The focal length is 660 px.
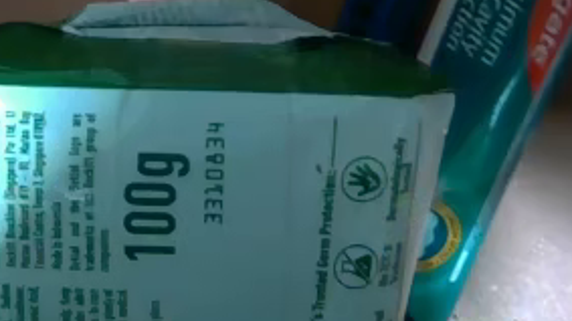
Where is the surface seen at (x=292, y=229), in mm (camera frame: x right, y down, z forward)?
(0, 6, 64)

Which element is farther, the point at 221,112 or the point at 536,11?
the point at 536,11

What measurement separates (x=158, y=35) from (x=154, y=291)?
2.6cm

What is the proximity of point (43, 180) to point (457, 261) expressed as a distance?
74 millimetres

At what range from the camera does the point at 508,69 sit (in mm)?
102

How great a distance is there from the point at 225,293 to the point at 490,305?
0.081m

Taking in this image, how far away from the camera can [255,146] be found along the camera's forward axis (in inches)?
2.41

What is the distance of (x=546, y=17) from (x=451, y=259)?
0.040m

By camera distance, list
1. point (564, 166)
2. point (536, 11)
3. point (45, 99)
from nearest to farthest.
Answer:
point (45, 99) < point (536, 11) < point (564, 166)

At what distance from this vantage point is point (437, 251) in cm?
11.2

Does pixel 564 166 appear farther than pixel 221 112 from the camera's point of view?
Yes

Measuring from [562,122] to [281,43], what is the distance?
0.233ft

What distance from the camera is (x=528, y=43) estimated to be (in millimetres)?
101

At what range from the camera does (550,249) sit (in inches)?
4.99

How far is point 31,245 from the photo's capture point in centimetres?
6.2

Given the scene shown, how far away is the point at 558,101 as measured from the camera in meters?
0.120

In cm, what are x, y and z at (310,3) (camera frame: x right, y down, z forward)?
(0.4, -3.1, 12.8)

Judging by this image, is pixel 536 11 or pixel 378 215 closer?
pixel 378 215

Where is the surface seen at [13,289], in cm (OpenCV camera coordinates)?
(-2.7, 1.3, 6.3)

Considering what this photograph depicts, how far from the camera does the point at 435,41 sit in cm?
10.7

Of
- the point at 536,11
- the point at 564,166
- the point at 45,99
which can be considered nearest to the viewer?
the point at 45,99

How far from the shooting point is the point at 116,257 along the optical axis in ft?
0.208
